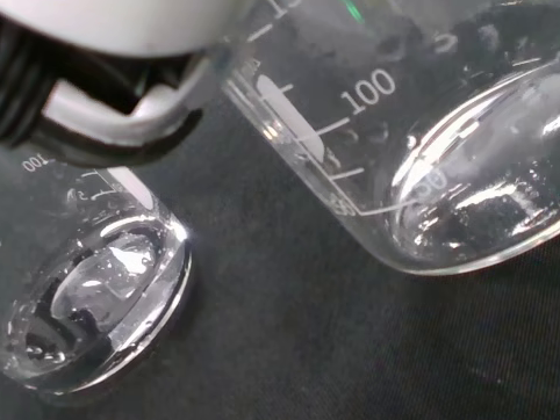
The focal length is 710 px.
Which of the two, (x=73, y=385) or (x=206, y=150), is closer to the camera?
(x=73, y=385)

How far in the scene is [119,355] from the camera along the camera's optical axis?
186 mm

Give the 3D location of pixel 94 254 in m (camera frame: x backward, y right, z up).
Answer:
(-0.185, -0.048, -0.012)

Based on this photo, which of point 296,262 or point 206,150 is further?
point 206,150

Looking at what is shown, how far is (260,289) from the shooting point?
18.2 centimetres

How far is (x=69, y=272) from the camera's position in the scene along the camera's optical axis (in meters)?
0.183

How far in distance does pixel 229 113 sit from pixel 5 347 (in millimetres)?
115

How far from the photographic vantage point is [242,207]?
21.2 cm

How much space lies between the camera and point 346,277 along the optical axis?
0.553 ft

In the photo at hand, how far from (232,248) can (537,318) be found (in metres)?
0.091

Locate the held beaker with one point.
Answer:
(465, 129)

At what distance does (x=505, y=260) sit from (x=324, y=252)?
0.048 metres

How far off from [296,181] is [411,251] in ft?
0.203

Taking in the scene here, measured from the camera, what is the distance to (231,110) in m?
0.256

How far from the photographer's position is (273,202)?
205 millimetres

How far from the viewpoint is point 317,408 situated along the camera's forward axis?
0.147m

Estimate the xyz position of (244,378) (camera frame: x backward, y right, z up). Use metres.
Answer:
(-0.164, -0.008, -0.039)

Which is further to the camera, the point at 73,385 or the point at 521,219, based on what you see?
the point at 73,385
